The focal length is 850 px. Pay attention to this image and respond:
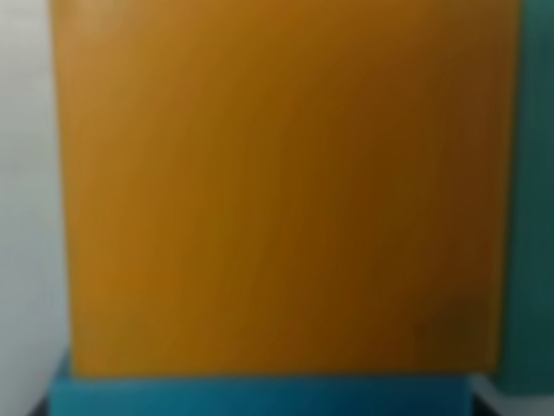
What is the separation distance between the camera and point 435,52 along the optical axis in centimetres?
8.4

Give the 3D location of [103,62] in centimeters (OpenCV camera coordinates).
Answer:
(-1.7, -1.4, 8.2)

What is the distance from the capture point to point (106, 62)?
82mm

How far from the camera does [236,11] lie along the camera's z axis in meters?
0.082

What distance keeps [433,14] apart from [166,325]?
41 millimetres

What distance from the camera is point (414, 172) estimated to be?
8.7cm

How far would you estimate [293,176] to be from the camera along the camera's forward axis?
8.6cm

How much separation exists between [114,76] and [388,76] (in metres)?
0.027

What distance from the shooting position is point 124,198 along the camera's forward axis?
3.35 inches

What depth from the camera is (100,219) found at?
8.5 cm

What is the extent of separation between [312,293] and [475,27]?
31 millimetres

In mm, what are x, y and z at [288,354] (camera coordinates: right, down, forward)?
(1, 15, 90)

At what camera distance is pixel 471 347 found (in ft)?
0.301

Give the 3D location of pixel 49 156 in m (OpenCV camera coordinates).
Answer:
(-0.031, -0.007, 0.116)

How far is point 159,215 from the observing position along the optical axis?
0.086 metres

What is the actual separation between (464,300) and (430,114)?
20 mm

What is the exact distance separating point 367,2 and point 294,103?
1.2 centimetres

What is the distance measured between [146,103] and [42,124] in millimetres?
37
